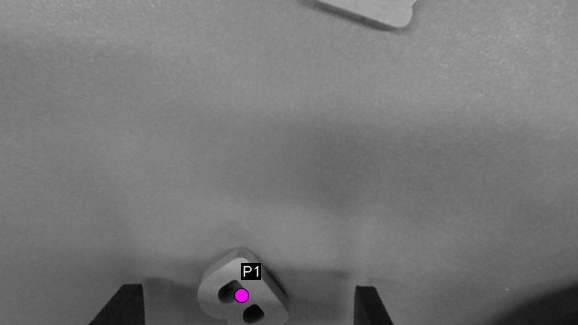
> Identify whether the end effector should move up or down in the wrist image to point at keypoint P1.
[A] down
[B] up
B
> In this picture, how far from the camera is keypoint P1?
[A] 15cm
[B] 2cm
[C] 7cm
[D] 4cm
A
